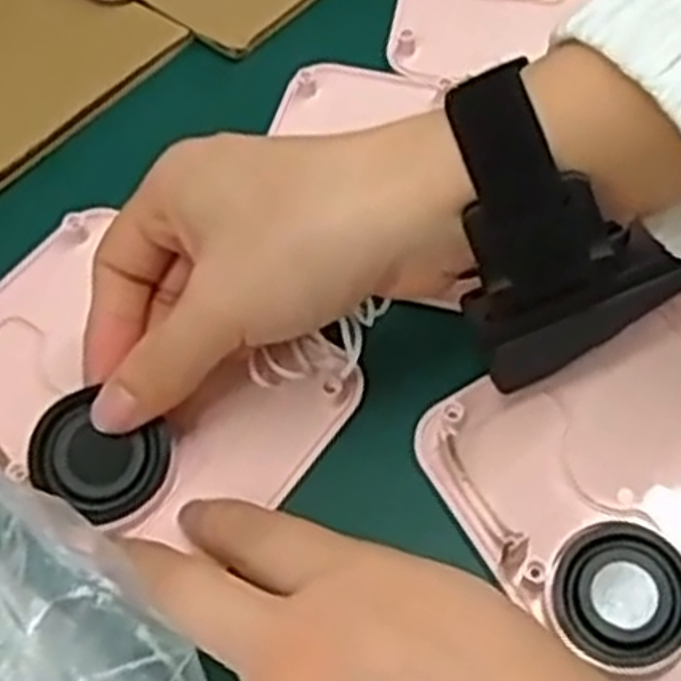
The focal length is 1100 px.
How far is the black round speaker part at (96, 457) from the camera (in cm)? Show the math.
Opposite edges: (34, 426), (161, 489)
Physical span ≈ 4.1 cm
Span in pixels = √((161 − 34)² + (489 − 426)²) = 142 px
Distance from the camera = focal length × physical span / span in pixels = 1100 × 4.1 / 142 = 31.8 cm
